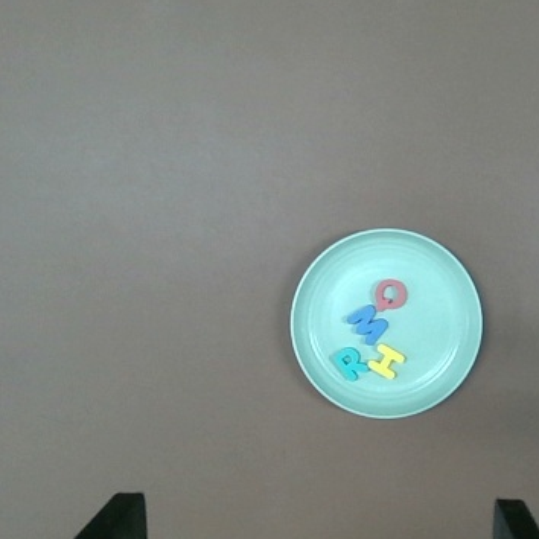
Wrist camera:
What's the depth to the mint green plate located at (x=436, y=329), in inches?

25.0 in.

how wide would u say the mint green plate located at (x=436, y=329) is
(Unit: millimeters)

199 mm.

